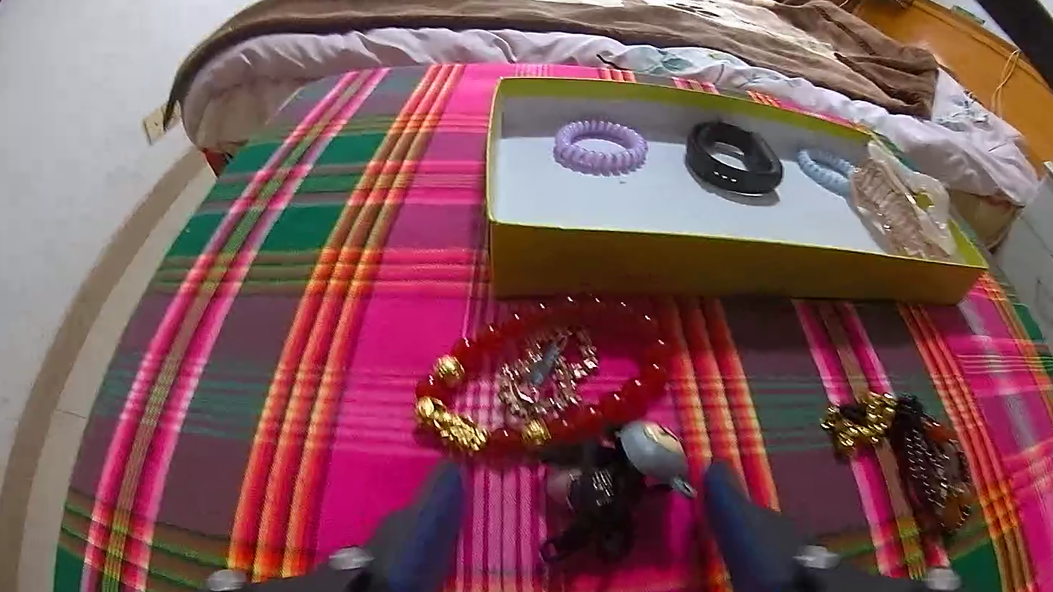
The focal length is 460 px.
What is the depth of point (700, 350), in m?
0.17
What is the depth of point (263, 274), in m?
0.16
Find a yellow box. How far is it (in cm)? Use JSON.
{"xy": [725, 266], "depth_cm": 16.8}
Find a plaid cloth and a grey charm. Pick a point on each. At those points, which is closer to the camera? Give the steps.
Plaid cloth: at (292, 347), depth ≈ 14.4 cm
Grey charm: at (654, 447), depth ≈ 11.6 cm
Depths: 11.6 < 14.4
Closer: grey charm
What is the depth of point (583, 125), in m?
0.25
